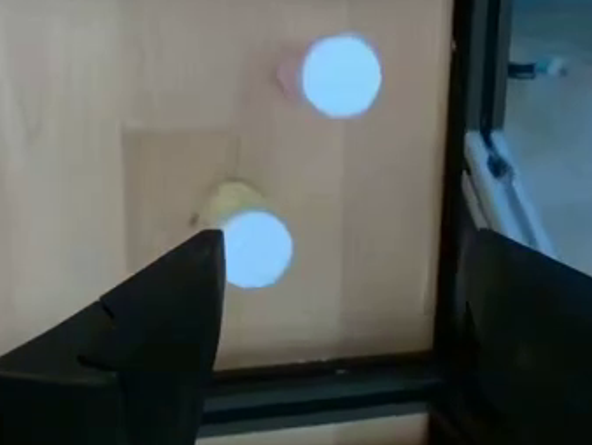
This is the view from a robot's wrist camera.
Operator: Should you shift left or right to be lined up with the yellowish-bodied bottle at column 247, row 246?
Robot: Left
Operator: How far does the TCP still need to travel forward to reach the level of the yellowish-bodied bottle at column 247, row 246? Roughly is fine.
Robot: About 0.07 meters
